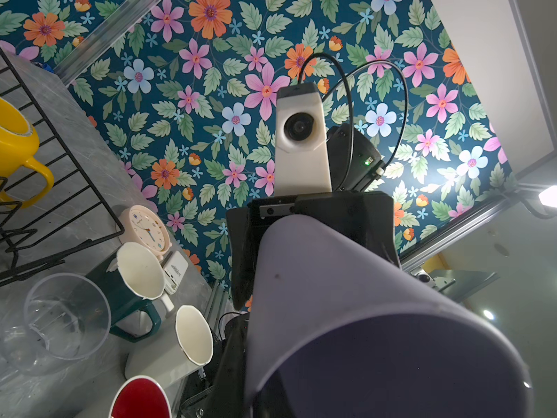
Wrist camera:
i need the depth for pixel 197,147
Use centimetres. Depth: 69.2 cm.
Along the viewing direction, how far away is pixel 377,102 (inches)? That's 28.4 in.
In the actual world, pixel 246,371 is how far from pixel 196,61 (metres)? approx 0.766 m
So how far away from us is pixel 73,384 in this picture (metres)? That's 0.249 m.
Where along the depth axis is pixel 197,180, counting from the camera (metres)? Around 0.710 m.
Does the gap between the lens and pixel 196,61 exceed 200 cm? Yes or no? no
